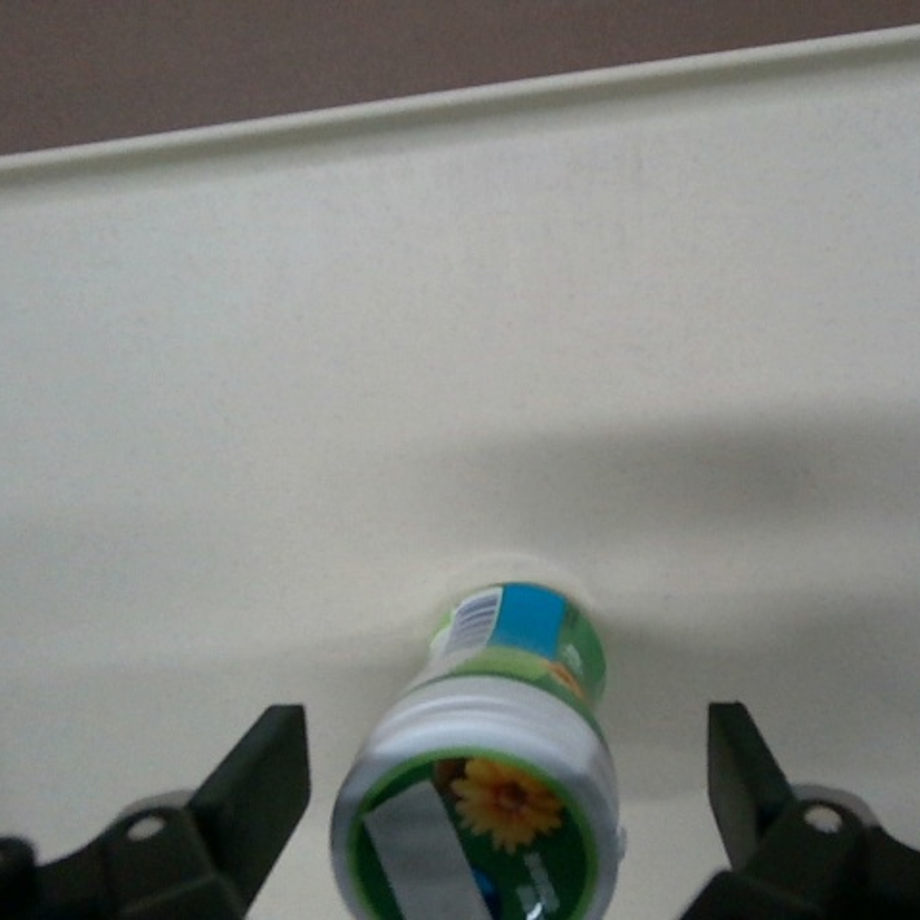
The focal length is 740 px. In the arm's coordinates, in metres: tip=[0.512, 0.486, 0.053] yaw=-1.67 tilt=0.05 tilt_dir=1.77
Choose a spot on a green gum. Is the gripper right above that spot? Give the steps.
Green gum: at (489, 769)
Spot straight below the gripper: (510, 714)
Offset right in the image ≈ 0.000 m
Offset up in the image ≈ 0.006 m, after correcting for the viewing angle (in raw pixels, the point is below the landing spot)
Image right, in the arm's axes = (cos(yaw), sin(yaw)) = (cos(-1.67), sin(-1.67)) = (-0.099, -0.995)
Image up, in the arm's axes = (-sin(yaw), cos(yaw)) = (0.995, -0.099)
Move = offset right · image right + offset up · image up = 0.000 · (-0.099, -0.995) + 0.006 · (0.995, -0.099) = (0.006, -0.001) m
New position = tip + move = (0.512, 0.486) + (0.006, -0.001) = (0.518, 0.485) m
Distance to move = √(0.006² + (-0.001)²) = 0.006 m
Lined up (within 0.02 m)? 0.006 < 0.02, so yes
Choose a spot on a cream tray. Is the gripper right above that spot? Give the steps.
Cream tray: at (798, 288)
Spot straight below the gripper: (510, 714)
Offset right in the image ≈ 0.071 m
Offset up in the image ≈ 0.091 m
Image right, in the arm's axes = (cos(yaw), sin(yaw)) = (cos(-1.67), sin(-1.67)) = (-0.099, -0.995)
Image up, in the arm's axes = (-sin(yaw), cos(yaw)) = (0.995, -0.099)
Move = offset right · image right + offset up · image up = 0.071 · (-0.099, -0.995) + 0.091 · (0.995, -0.099) = (0.084, -0.080) m
New position = tip + move = (0.512, 0.486) + (0.084, -0.080) = (0.596, 0.406) m
Distance to move = √(0.084² + (-0.080)²) = 0.116 m
Lined up (within 0.02 m)? 0.116 ≥ 0.02, so no
